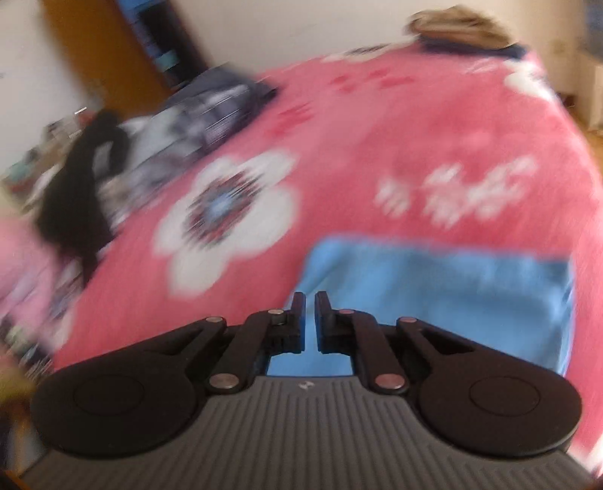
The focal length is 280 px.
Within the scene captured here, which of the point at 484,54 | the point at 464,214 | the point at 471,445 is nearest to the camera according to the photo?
the point at 471,445

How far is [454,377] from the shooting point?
0.05m

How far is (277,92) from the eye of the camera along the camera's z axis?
575mm

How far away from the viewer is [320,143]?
37.2 cm

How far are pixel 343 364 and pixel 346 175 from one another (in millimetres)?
206

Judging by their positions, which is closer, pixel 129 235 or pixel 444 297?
pixel 444 297

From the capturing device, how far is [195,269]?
309mm

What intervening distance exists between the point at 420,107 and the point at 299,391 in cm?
38.9

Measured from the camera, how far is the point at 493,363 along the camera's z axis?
0.181ft

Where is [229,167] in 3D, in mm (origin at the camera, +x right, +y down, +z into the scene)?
(-122, -106, 428)

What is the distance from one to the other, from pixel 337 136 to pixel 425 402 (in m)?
0.36

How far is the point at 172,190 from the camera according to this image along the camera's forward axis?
0.46 metres

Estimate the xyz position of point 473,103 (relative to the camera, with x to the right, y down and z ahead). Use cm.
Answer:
(22.5, -17.6, 30.1)

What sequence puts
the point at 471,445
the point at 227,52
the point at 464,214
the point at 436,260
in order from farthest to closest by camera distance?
the point at 227,52 → the point at 464,214 → the point at 436,260 → the point at 471,445

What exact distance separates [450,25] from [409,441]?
2.051ft

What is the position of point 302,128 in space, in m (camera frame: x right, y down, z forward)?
(-0.006, -0.167, 0.425)

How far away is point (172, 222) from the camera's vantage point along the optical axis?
1.285 feet

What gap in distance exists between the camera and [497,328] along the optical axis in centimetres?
13.0

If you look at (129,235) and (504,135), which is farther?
(129,235)

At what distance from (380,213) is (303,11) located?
1.52 meters

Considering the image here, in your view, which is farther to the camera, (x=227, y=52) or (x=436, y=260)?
(x=227, y=52)

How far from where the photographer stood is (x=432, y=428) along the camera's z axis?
0.135ft

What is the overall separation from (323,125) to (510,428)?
42.5 cm
